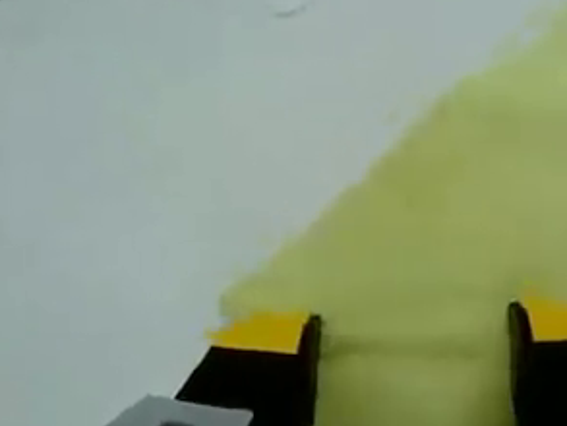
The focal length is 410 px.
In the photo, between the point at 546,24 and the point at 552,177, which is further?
the point at 546,24

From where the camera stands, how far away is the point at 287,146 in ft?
0.607

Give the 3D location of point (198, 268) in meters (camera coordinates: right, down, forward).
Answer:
(-0.035, 0.023, 0.163)

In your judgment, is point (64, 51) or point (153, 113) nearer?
point (153, 113)

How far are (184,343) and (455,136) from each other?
137 mm

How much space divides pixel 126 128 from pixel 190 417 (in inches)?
7.41

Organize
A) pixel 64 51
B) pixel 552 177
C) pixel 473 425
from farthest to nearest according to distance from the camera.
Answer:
pixel 64 51 → pixel 552 177 → pixel 473 425

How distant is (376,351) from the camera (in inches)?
4.81

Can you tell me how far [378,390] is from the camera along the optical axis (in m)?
0.117

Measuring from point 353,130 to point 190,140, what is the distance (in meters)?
0.082

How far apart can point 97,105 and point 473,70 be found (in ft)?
0.754

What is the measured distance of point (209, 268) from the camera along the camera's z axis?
0.529 feet

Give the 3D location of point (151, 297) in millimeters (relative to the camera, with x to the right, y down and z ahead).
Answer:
(-55, 35, 160)

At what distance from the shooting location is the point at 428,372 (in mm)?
114

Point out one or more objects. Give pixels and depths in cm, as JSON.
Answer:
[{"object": "round white table", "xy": [126, 142], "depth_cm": 21.7}]

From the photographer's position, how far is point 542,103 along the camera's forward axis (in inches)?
6.11

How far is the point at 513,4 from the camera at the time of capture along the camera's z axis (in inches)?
8.03

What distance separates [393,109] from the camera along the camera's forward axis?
18.0cm
